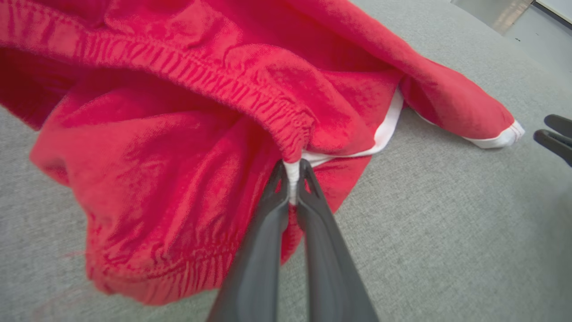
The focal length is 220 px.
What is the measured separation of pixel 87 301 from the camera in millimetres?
85

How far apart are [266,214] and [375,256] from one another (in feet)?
0.28

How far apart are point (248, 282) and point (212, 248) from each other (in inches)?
1.92

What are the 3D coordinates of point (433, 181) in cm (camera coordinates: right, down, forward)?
(10.7, 2.0, 15.8)

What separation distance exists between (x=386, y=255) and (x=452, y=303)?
0.05 meters

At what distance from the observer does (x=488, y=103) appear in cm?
17.7

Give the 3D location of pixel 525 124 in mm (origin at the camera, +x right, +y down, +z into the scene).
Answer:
(268, -33, 234)

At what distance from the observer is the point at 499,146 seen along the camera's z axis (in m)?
0.18

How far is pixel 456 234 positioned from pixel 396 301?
0.215ft

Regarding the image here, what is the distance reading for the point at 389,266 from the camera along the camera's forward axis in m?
0.12

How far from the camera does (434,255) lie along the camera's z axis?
130mm

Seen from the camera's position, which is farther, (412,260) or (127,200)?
(412,260)

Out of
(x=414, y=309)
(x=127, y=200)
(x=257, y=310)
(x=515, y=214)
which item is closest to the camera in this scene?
(x=257, y=310)

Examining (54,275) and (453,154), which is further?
(453,154)

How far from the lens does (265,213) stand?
73mm

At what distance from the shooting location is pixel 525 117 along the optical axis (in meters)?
0.24

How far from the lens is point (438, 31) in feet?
1.03
